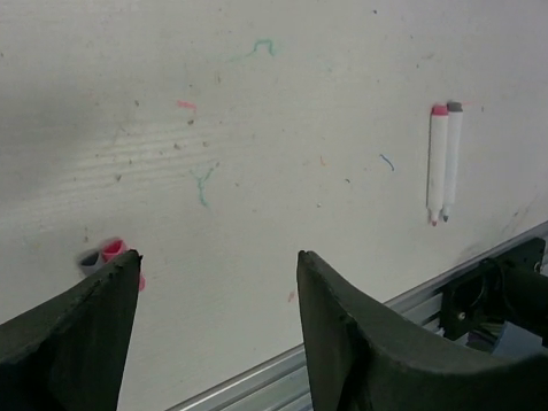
### Let me know the depth of point (x=487, y=61).
approximately 16.1 inches

### Of point (x=435, y=6) and point (x=455, y=280), which is a longer way from the camera?
point (x=455, y=280)

### Quick one: depth of point (x=185, y=318)?
approximately 11.2 inches

### distance from camera to point (x=7, y=309)?
approximately 8.5 inches

### camera to point (x=518, y=51) distance pls
approximately 17.2 inches

